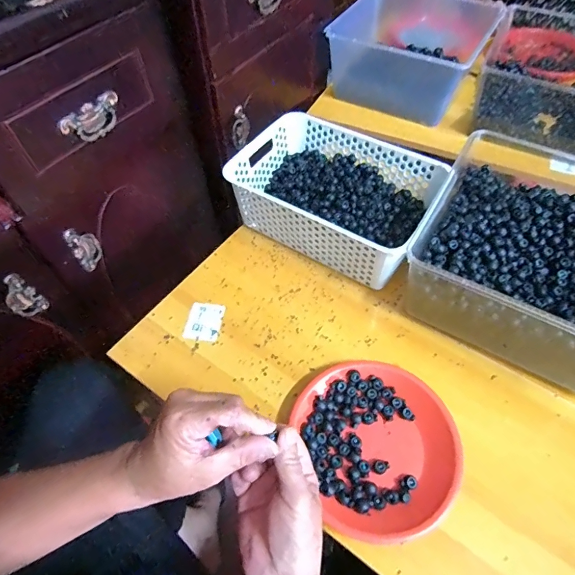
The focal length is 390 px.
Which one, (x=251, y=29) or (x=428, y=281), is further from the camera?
(x=251, y=29)

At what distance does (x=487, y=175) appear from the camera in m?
0.61

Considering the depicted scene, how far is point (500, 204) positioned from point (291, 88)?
19.84 inches

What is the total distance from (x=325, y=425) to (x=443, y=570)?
18.4cm

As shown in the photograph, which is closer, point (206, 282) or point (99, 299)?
point (206, 282)

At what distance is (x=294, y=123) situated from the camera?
2.227 ft

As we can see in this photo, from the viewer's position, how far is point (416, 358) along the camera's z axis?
0.54 metres

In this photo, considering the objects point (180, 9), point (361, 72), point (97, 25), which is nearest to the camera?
point (97, 25)

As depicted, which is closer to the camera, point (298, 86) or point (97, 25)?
point (97, 25)

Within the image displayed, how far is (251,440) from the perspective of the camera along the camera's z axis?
33.1cm

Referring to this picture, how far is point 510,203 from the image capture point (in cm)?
55.9

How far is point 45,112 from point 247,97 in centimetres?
35.2

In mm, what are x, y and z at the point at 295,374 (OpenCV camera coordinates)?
(11, 118, 527)

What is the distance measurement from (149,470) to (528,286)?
19.79 inches

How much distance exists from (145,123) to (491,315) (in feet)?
1.82

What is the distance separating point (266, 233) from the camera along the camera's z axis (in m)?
0.65

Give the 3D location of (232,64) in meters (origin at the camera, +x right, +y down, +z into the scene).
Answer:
(-0.091, -0.371, 0.652)

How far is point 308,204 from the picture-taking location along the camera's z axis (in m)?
0.64

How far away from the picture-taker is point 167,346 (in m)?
0.56

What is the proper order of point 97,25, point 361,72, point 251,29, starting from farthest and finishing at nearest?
point 361,72
point 251,29
point 97,25

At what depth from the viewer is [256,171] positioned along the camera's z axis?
67.0 centimetres

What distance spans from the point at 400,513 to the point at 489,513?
10.1cm

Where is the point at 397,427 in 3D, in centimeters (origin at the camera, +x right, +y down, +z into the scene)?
(13.6, 17.2, 48.1)
